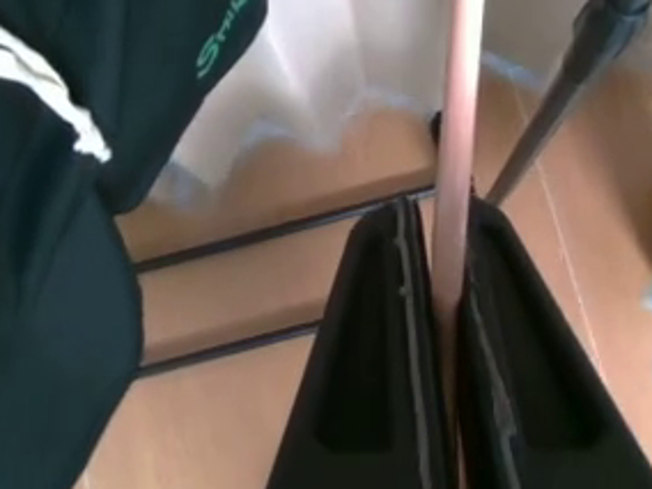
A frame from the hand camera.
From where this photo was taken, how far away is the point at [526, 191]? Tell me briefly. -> It's about 4.0 feet away.
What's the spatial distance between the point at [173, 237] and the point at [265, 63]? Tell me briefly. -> Roughly 1.4 feet.
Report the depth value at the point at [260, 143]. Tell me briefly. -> Approximately 4.1 feet.
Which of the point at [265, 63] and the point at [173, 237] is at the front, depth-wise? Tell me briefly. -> The closer one is the point at [265, 63].
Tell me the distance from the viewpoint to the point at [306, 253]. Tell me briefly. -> It's 4.0 feet away.
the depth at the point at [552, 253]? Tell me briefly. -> 3.9 feet or so.
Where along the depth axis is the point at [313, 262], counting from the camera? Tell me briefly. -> It's 4.0 feet away.
